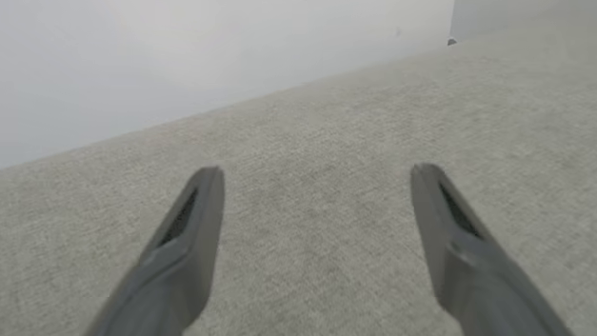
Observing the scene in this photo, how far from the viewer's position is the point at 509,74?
324 millimetres

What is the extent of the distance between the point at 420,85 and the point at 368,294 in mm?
183

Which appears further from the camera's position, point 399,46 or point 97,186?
point 399,46

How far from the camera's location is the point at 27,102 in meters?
0.366

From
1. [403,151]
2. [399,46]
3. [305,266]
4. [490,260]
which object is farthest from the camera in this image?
[399,46]

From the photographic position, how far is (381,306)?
0.538 ft

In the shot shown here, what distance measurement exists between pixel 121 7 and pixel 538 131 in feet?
1.047

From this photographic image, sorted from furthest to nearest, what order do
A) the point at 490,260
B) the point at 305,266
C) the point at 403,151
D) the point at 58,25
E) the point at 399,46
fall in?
the point at 399,46 > the point at 58,25 > the point at 403,151 > the point at 305,266 > the point at 490,260

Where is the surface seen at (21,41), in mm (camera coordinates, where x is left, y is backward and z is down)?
(205, -343, -94)

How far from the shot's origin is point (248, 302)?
16.8cm

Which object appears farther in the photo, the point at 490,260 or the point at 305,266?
the point at 305,266

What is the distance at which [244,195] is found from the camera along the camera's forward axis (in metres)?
0.217

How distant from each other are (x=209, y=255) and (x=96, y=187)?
0.542 feet

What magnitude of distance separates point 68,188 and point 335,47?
14.04 inches

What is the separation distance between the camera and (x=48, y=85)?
1.210 feet

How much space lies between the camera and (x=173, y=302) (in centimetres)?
7.8

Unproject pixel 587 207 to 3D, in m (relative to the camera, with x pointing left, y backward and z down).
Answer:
(-0.125, -0.201, 0.017)

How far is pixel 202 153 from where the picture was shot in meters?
0.251

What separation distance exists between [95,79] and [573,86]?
36.4 centimetres

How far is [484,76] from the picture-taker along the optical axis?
0.322 m

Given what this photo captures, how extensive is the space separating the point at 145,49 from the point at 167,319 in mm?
365

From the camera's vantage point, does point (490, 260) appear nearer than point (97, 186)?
Yes

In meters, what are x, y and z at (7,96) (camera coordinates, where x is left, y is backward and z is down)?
(0.220, -0.356, -0.054)
